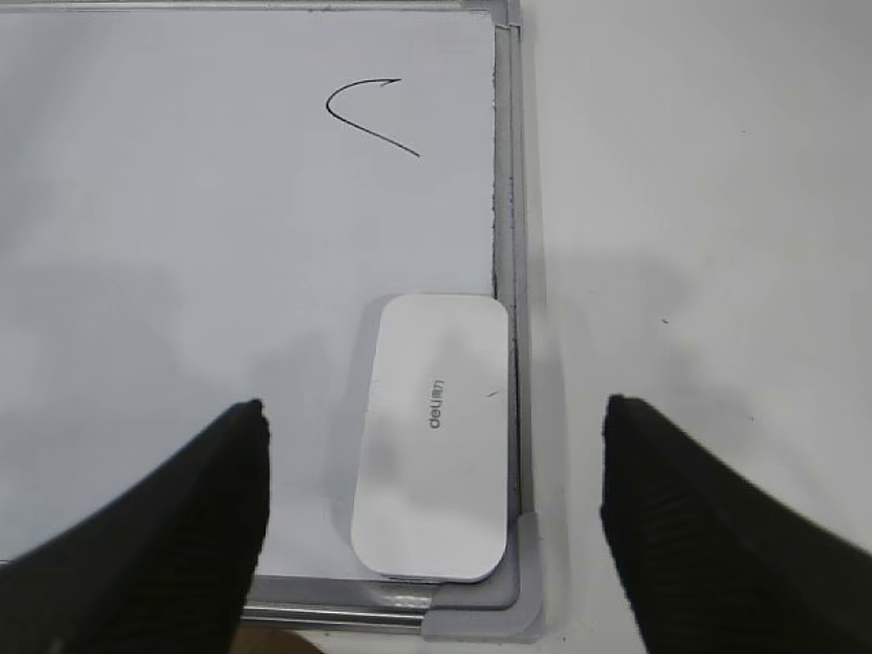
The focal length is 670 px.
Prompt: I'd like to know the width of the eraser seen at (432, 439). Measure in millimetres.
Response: 61

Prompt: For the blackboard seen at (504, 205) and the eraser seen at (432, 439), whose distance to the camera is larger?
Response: blackboard

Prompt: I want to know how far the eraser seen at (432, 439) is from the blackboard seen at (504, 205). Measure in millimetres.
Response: 173

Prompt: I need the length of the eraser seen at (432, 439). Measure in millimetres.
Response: 130

